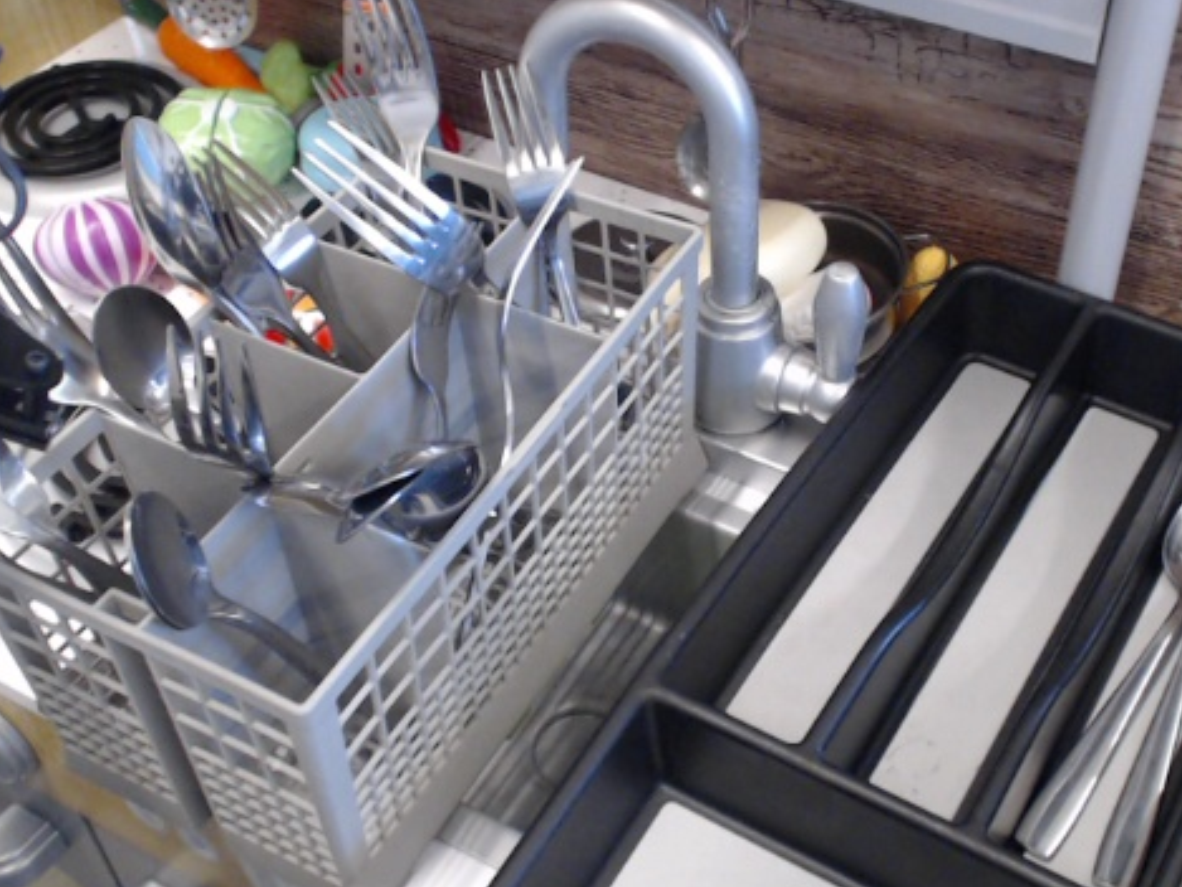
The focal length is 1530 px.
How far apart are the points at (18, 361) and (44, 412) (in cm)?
1.8
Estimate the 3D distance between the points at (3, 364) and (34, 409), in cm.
1.6
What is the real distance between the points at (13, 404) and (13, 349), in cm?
1.8
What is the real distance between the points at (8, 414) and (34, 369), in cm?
1.9
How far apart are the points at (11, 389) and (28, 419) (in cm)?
1.0
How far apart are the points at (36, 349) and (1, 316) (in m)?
0.01
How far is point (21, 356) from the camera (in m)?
0.38
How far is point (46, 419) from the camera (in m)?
0.39
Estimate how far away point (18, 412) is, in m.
0.39
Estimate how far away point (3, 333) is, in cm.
38.0
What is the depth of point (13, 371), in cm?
37.5
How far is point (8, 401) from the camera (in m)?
0.39
